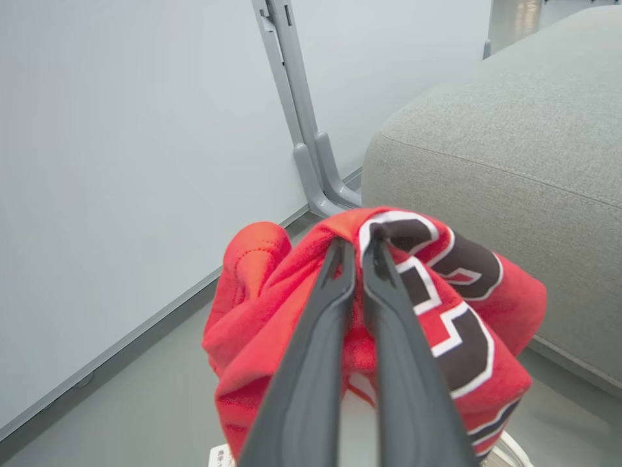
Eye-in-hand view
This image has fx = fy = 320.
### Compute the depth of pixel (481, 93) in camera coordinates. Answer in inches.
Roughly 17.7 inches from the viewpoint.

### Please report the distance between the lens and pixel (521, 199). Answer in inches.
I'd say 13.2 inches.

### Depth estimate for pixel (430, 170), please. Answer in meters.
Around 0.422 meters.

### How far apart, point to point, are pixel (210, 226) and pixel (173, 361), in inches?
About 10.8 inches, straight-line.

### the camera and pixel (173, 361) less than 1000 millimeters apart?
yes

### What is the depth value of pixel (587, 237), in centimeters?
29.2 centimeters.

